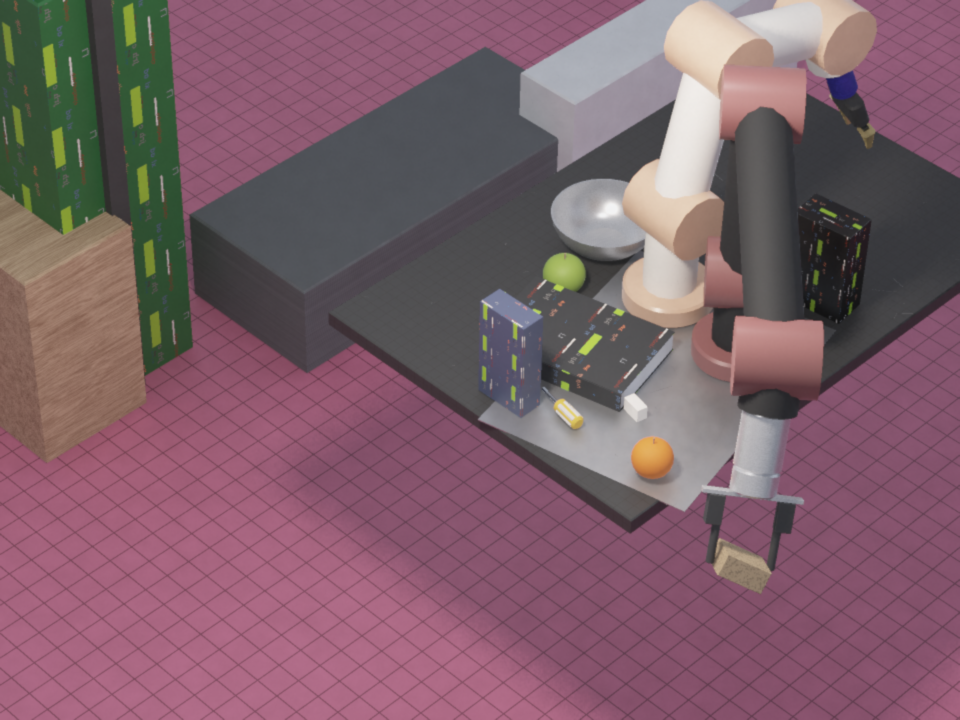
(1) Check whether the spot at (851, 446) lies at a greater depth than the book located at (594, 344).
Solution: Yes.
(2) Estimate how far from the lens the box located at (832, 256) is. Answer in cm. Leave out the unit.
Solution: 406
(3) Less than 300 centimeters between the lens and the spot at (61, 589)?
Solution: No.
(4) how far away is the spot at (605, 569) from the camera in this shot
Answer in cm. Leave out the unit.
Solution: 481
